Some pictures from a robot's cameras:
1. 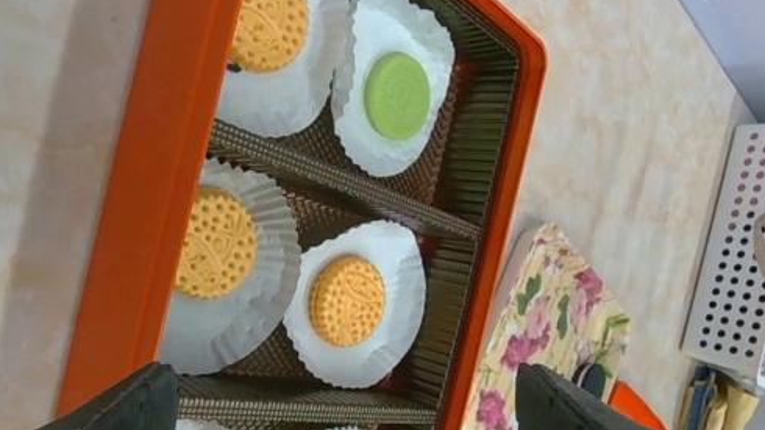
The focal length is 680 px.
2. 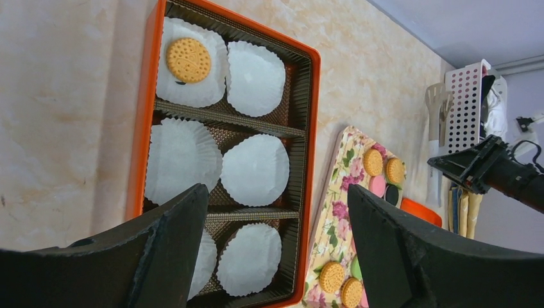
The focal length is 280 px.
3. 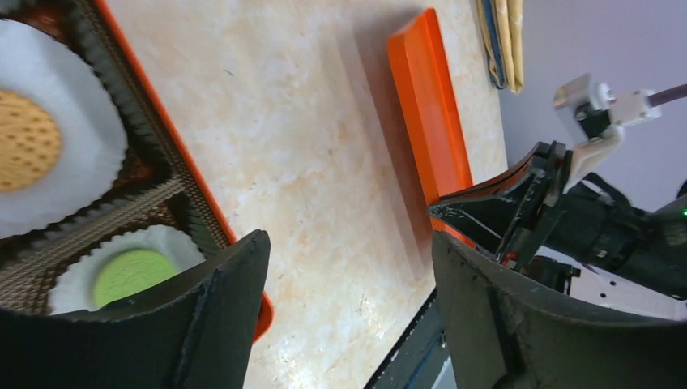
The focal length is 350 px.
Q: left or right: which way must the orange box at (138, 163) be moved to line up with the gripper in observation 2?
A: right
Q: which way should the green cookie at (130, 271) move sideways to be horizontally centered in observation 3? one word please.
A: right
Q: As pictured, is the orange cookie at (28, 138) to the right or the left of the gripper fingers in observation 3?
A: left
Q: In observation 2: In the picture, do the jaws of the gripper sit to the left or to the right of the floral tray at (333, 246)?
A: left
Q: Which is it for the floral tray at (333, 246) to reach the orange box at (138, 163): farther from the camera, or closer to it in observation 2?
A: closer
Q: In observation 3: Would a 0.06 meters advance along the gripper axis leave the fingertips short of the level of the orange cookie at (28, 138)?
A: no
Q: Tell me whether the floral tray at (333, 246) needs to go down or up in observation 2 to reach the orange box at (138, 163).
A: up
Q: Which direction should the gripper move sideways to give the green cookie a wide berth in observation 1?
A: left
